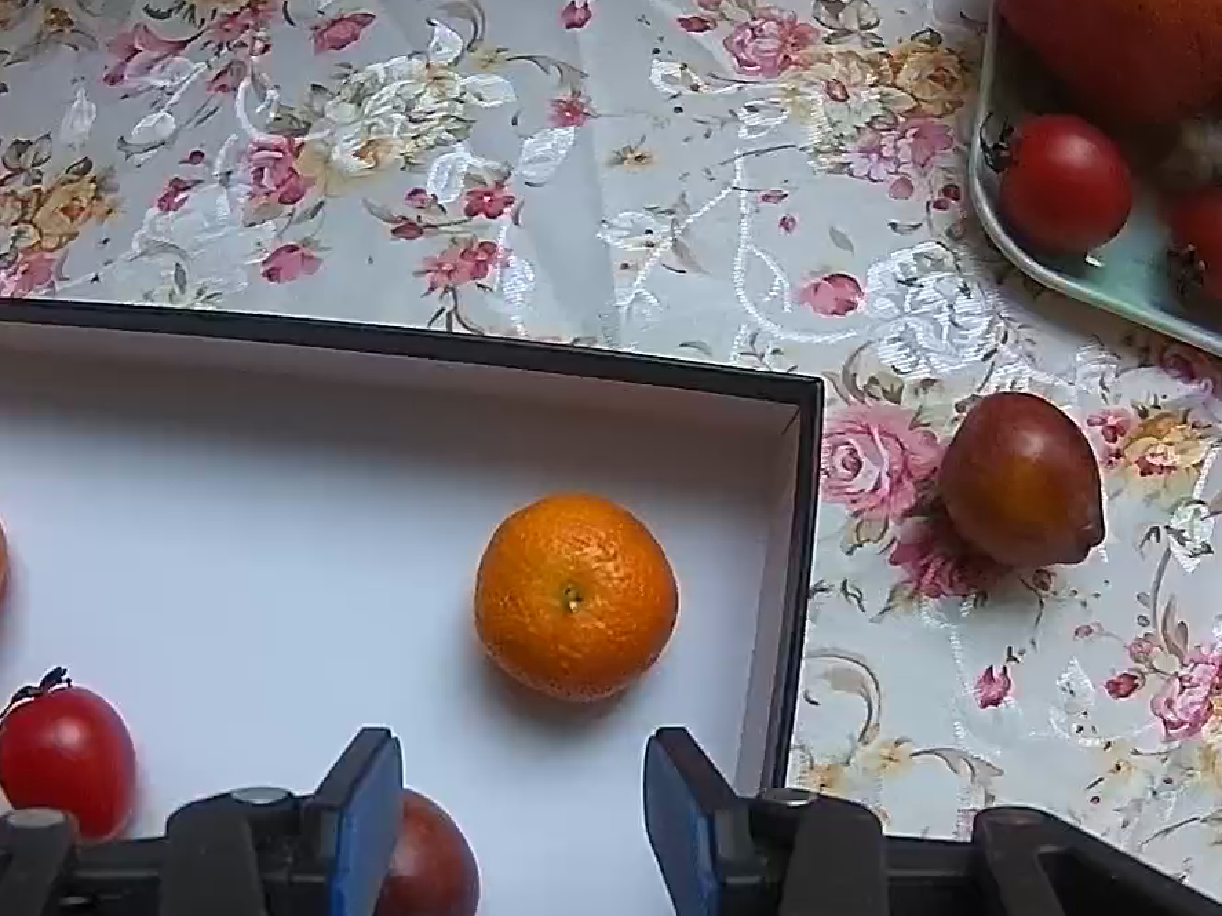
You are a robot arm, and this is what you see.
**Question:** Suppose the pale green tray located at 1123,278 gets bumped rightward in the photo. Does that move it toward the centre?
**Answer:** No.

**Question:** Cutting the print down the middle and keeping only the left piece, would you still have most of the pale green tray located at 1123,278?
**Answer:** No.

